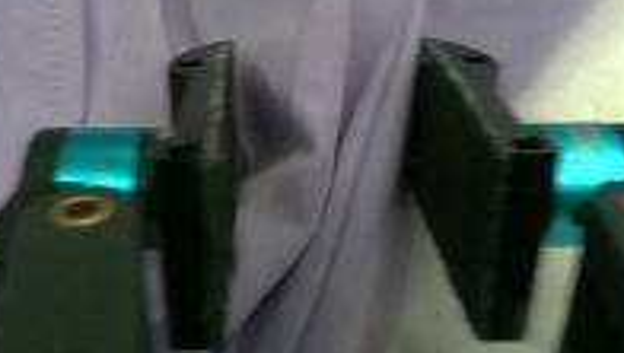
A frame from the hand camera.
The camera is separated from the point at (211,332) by 7.8 centimetres.
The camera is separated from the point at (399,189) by 9.5 centimetres.
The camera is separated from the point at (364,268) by 9.1 centimetres.
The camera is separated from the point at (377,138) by 9.2 centimetres.
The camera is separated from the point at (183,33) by 10.3 centimetres.
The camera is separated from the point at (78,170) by 7.3 centimetres.
